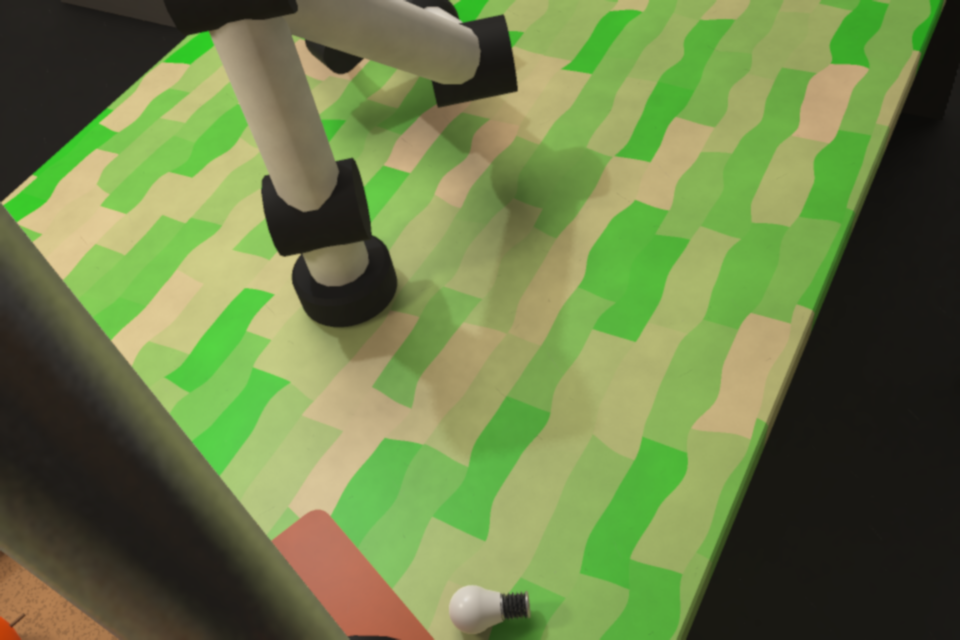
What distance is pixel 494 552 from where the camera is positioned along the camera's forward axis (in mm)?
613

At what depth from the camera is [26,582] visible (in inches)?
25.42

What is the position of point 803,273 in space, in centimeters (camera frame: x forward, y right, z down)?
(72.4, 25.2, -3.6)

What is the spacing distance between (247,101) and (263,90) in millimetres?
17

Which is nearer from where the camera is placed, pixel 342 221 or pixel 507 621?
pixel 507 621

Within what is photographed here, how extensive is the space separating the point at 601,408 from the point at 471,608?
7.16 inches

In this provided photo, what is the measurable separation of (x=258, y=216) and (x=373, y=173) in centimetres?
11.4

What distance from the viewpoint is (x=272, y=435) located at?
27.52 inches

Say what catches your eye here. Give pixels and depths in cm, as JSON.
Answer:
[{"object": "bulb", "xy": [485, 608], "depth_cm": 56.4}]

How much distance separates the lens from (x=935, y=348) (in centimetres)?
136.7

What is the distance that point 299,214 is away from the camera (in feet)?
2.218

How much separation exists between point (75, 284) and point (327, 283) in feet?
0.859

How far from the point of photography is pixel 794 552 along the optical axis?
1.203m

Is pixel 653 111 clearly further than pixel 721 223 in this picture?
Yes

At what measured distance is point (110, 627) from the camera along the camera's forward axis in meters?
0.246

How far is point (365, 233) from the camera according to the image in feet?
2.270

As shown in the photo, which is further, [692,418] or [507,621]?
[692,418]

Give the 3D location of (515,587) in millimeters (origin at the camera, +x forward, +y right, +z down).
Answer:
(596, 23, 172)
